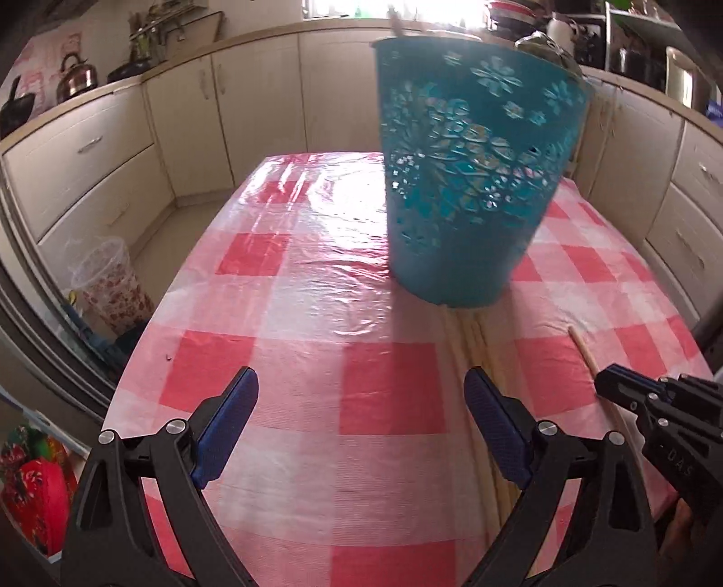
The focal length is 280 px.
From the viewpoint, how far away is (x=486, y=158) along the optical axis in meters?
0.101

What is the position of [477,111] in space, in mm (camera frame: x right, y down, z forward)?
(47, -73, 87)

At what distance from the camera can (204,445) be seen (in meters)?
0.062

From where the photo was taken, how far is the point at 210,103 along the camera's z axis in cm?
83.4

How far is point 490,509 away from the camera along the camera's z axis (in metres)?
0.089

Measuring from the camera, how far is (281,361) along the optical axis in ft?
0.499

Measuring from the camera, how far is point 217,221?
25.0 centimetres

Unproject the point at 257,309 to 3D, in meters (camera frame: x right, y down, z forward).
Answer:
(-0.069, 0.011, 0.179)

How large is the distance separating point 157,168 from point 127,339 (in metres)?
0.853

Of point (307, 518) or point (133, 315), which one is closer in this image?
point (307, 518)

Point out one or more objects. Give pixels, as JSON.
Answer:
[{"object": "floral bin", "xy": [108, 289]}]

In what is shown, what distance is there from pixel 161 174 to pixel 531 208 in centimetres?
147.4

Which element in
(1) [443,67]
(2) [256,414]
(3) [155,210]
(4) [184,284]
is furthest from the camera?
(3) [155,210]

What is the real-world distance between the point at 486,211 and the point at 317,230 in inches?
6.21

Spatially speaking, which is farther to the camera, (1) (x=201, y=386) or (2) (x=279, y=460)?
(1) (x=201, y=386)

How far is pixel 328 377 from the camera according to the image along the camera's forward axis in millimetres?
146

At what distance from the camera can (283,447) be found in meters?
0.117

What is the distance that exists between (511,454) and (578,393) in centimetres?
11.2
